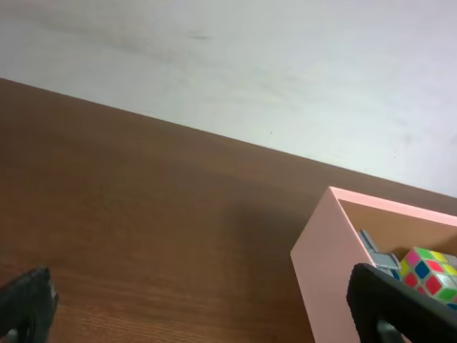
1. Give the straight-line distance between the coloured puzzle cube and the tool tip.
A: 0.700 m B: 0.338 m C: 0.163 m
B: 0.338 m
